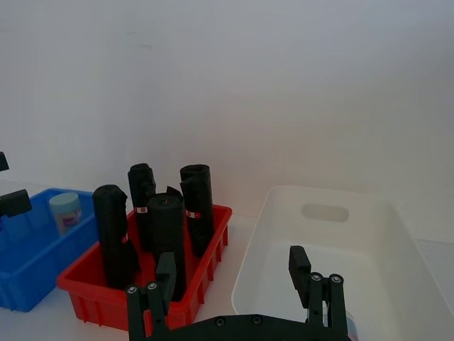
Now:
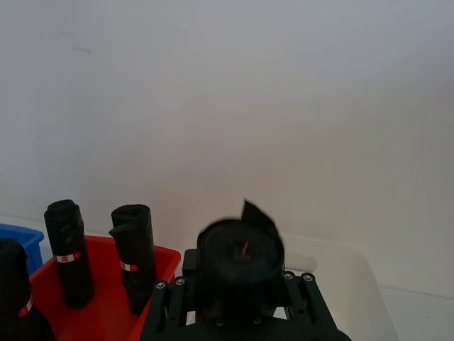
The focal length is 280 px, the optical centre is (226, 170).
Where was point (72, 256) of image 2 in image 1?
[146, 208]
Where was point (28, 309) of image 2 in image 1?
[126, 239]
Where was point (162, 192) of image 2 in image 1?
[211, 164]
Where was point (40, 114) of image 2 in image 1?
[110, 102]
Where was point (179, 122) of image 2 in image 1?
[226, 101]
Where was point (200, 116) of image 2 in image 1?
[244, 95]
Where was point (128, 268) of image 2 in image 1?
[193, 216]
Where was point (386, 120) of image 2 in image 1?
[407, 87]
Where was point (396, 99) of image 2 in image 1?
[415, 68]
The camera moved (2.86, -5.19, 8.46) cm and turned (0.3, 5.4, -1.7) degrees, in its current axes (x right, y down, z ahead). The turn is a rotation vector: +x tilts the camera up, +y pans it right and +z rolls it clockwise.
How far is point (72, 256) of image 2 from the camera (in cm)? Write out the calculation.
Match in image 1: (146, 208)
Lens distortion: small
With the camera's turn undone = (146, 208) rotated by (-0.3, -5.4, 1.7) degrees = (115, 208)
Disparity in y = 208 - 256 = -48 px
Pixels from centre = 208 - 170 = 38 px
Depth = (focal length * move down - pixels from centre * move ahead) / disparity = (280 * (-5.19) - 38 * 8.46) / (-48) = (-1453.2 - 321.48) / (-48) = -1774.68 / (-48) = 37.0 cm
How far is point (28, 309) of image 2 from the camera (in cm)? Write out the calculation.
Match in image 1: (126, 239)
Lens distortion: small
With the camera's turn undone = (126, 239) rotated by (-0.3, -5.4, 1.7) degrees = (93, 240)
Disparity in y = 240 - 309 = -69 px
Pixels from centre = 240 - 170 = 70 px
Depth = (focal length * move down - pixels from centre * move ahead) / disparity = (280 * (-5.19) - 70 * 8.46) / (-69) = (-1453.2 - 592.2) / (-69) = -2045.4 / (-69) = 29.6 cm
